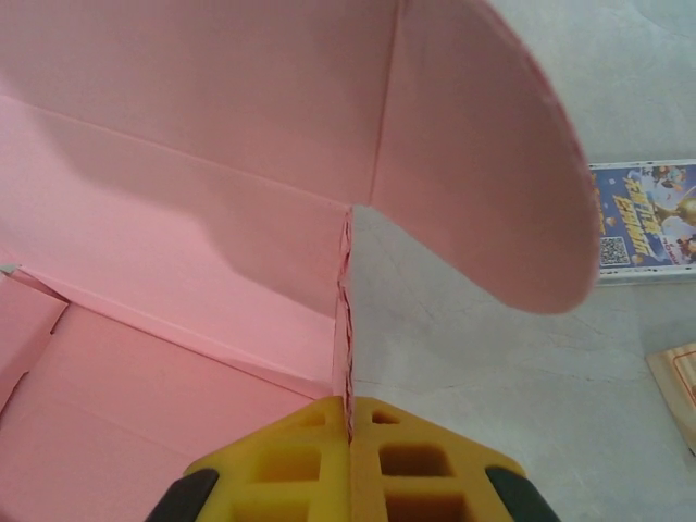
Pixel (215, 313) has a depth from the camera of 159 mm.
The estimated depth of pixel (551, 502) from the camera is 180 mm.
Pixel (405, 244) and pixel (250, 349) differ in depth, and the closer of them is pixel (250, 349).
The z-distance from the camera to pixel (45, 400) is 199 mm.
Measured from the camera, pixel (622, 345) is 202 mm away.
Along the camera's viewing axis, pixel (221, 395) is 198 mm out.
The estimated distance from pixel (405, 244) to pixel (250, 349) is 95 mm.
